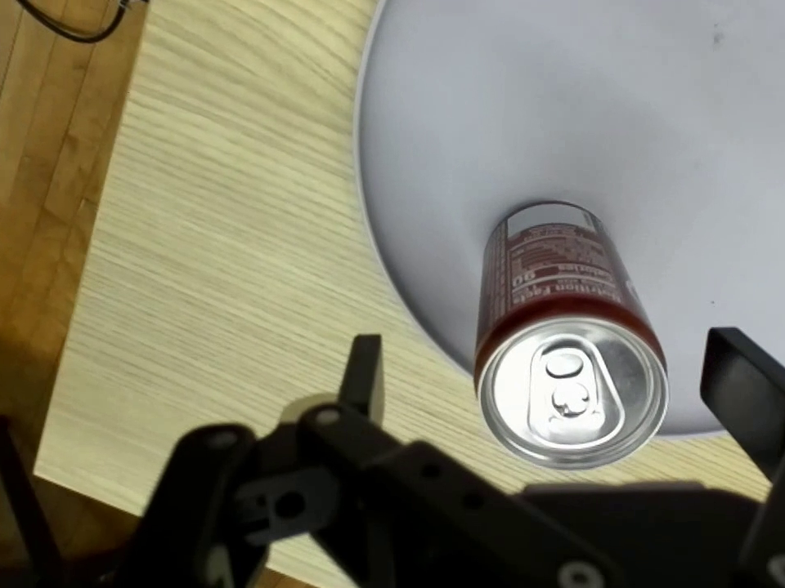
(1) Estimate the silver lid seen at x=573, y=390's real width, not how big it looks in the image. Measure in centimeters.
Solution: 5.4
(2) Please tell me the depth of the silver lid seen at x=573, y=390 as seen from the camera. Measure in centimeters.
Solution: 17.2
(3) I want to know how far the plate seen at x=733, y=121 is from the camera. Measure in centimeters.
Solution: 23.6
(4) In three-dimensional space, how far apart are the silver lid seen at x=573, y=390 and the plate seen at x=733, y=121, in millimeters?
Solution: 139
